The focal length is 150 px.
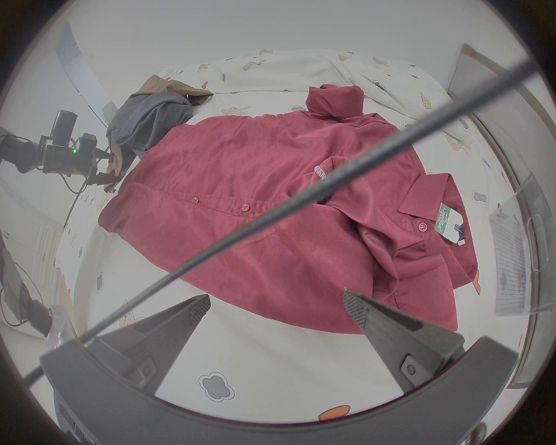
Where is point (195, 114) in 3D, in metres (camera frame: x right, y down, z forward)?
(-0.271, -0.357, 0.385)

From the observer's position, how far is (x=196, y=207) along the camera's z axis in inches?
8.39

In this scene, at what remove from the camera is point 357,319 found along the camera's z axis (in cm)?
7.4

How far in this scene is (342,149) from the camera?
0.220m

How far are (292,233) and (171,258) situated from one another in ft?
0.598

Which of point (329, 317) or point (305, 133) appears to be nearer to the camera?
point (329, 317)

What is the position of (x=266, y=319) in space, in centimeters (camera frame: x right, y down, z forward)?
(-1.2, 10.4, 14.4)

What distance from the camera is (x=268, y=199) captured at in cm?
20.4

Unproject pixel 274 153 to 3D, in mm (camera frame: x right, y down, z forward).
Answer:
(-6, -117, 239)

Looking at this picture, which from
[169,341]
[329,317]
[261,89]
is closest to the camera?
[169,341]

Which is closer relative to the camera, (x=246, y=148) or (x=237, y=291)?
(x=237, y=291)

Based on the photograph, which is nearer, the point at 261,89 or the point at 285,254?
the point at 285,254

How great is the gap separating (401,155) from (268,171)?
0.234m

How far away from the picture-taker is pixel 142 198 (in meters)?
0.245

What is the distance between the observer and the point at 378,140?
8.72 inches

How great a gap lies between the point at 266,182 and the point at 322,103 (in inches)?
8.26

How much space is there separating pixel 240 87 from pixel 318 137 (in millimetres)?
450

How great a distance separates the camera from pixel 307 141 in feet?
0.755

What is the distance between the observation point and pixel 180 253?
0.185 m

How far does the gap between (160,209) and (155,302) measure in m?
0.157

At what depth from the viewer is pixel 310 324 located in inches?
5.11

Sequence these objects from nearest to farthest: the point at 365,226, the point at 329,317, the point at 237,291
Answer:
1. the point at 365,226
2. the point at 329,317
3. the point at 237,291

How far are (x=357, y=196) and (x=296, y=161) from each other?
0.464 feet
